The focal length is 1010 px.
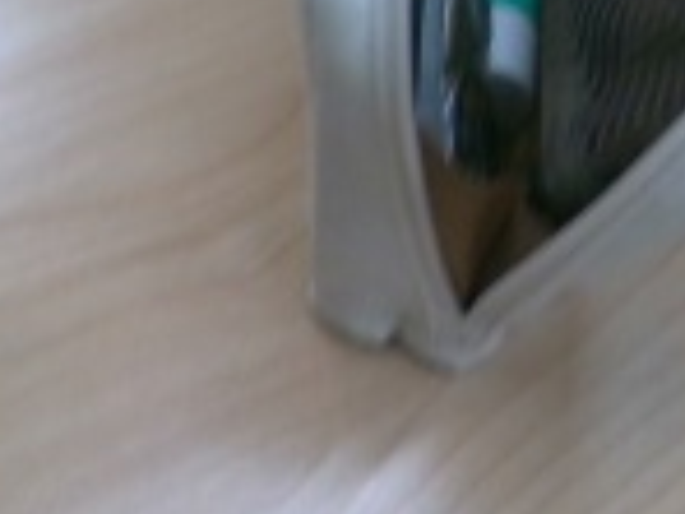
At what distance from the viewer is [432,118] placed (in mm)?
183

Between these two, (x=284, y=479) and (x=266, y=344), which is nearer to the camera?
(x=284, y=479)

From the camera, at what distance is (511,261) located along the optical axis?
0.199m

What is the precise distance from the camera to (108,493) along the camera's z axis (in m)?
0.200

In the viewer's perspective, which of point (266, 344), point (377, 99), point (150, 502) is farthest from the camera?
point (266, 344)

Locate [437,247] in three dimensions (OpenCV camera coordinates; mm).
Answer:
(18, -2, 198)

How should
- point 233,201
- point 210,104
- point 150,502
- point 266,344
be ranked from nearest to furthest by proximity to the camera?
1. point 150,502
2. point 266,344
3. point 233,201
4. point 210,104

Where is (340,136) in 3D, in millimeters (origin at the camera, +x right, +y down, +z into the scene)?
(-1, -21, 185)

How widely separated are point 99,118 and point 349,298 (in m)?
0.094

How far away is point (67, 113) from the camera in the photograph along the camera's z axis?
26.7 centimetres

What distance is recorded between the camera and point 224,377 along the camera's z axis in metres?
0.222

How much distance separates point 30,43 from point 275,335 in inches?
4.68

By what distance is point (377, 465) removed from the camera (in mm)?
213

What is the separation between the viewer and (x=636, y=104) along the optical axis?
0.647 ft

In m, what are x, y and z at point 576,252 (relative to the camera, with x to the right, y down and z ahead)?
(0.042, -0.001, 0.188)

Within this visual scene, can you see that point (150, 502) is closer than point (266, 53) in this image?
Yes

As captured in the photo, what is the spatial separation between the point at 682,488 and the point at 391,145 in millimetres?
104

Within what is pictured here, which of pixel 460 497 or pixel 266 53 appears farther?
pixel 266 53

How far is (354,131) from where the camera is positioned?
0.597 ft

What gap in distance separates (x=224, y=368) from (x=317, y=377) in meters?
0.021

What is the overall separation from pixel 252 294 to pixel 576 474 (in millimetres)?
84

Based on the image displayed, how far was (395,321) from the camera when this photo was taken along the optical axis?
0.222 meters

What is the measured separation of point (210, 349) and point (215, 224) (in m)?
0.038
